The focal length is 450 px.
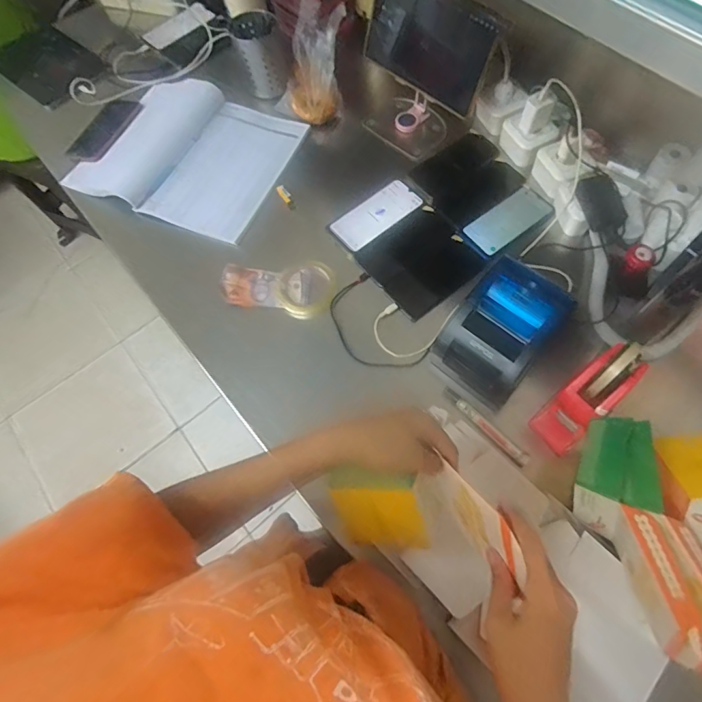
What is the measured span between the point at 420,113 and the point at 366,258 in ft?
1.110

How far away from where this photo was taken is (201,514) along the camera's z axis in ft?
1.390

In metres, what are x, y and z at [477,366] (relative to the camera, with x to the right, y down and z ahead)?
(0.174, 0.019, 0.605)

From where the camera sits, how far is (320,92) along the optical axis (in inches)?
32.38

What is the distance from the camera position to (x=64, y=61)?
3.822ft

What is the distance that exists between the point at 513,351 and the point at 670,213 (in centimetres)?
33.3

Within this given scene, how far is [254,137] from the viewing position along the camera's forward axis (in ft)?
2.818

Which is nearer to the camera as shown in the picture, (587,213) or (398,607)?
(398,607)

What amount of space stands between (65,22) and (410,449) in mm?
1333

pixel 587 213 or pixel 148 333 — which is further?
pixel 148 333

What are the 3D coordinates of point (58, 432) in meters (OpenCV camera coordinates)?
(-0.868, 0.235, 1.474)

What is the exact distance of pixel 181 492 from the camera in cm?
42.8

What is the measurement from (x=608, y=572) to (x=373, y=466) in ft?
1.035

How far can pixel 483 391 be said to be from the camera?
613mm

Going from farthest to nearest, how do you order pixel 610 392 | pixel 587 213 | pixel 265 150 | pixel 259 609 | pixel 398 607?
pixel 265 150 → pixel 587 213 → pixel 610 392 → pixel 398 607 → pixel 259 609

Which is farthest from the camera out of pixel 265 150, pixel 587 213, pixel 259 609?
pixel 265 150

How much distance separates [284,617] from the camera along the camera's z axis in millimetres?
293

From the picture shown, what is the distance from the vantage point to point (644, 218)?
67.2cm

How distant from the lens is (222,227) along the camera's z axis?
0.797m

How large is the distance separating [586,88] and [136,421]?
151.0 cm

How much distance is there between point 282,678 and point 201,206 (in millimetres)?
744

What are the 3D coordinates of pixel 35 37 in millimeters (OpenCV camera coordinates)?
(-744, -750, 1089)

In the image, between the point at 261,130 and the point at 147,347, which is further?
the point at 147,347
